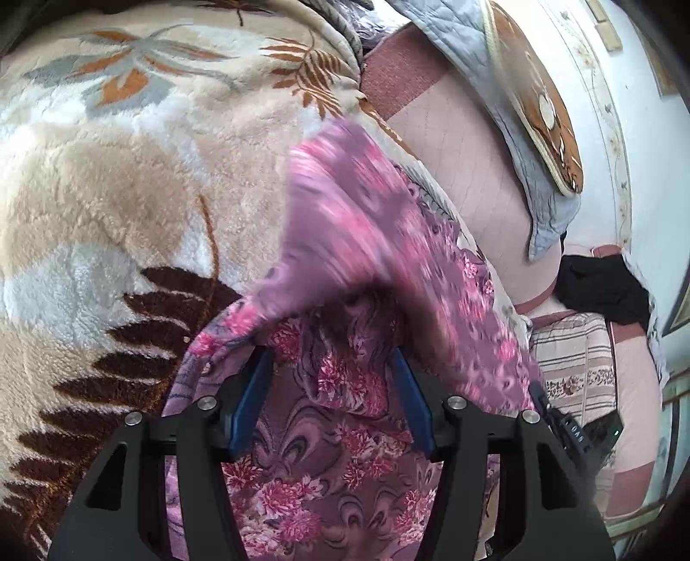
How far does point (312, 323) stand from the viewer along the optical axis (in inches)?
5.03

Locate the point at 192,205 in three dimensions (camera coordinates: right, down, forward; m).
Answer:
(-0.061, -0.033, 0.098)

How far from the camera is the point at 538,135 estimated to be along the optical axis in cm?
22.7

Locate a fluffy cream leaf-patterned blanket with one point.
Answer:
(128, 181)

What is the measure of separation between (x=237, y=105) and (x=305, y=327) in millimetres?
131

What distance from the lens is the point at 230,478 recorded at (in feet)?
0.289

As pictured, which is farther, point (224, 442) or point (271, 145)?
point (271, 145)

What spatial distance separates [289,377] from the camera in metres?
0.121

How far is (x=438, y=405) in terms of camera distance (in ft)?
0.248

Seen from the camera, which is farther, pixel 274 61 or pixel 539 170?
pixel 539 170

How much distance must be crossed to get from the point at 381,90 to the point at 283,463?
400 mm

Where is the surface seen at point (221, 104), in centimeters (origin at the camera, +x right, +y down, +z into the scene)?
(-6.2, -9.7, 11.1)

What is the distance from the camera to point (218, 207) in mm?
105

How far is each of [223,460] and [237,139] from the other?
13.9 centimetres

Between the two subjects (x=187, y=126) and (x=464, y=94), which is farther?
(x=464, y=94)

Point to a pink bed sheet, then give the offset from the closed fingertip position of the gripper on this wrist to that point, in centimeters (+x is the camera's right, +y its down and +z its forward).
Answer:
(465, 164), offset (20.3, -21.9, 21.7)

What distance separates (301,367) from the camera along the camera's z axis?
12.5 cm

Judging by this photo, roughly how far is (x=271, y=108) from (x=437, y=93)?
26.7 cm

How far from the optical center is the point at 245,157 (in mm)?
117

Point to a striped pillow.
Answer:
(574,358)
